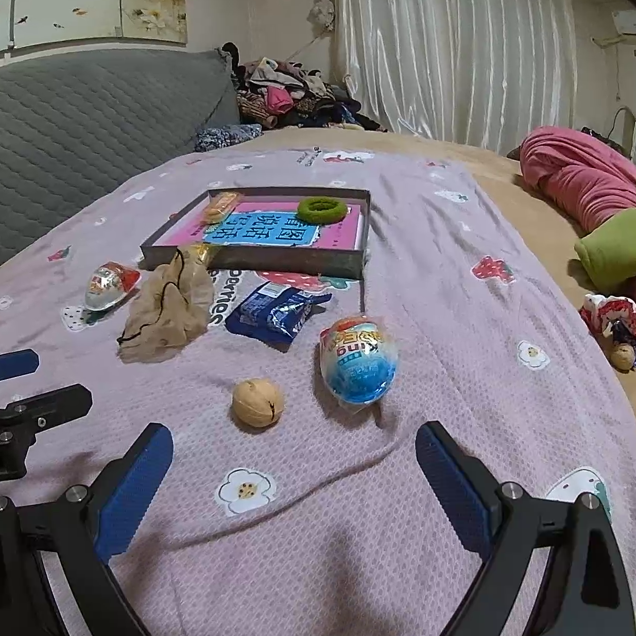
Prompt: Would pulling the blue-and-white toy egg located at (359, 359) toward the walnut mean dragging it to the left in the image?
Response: Yes

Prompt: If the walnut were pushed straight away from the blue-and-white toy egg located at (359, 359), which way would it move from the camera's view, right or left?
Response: Left

